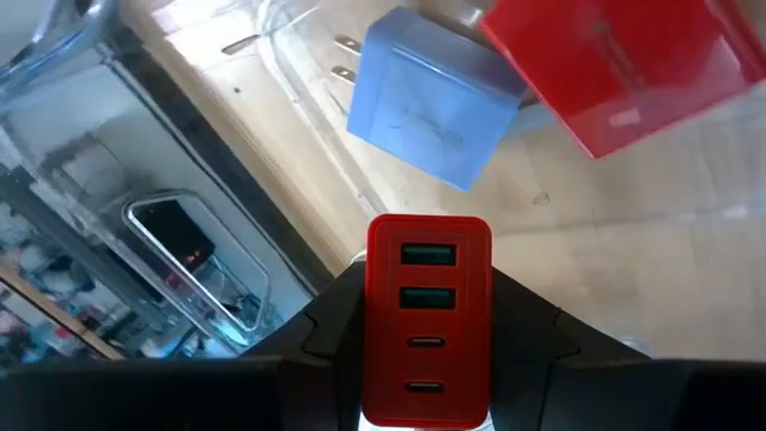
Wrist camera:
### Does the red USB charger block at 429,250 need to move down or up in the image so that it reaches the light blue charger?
Up

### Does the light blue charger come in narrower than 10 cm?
Yep

